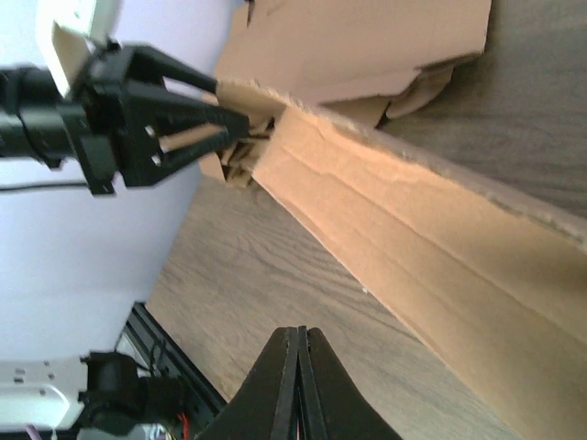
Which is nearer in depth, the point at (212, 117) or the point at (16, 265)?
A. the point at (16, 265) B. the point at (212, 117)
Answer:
B
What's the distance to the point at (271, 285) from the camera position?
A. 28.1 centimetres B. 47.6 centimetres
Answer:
B
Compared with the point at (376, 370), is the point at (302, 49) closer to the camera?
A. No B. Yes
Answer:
A
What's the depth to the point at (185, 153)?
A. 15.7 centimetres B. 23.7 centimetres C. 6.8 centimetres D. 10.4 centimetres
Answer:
B
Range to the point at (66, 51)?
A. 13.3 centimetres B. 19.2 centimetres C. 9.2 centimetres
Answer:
B
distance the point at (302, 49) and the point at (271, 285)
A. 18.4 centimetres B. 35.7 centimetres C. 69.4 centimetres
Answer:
B
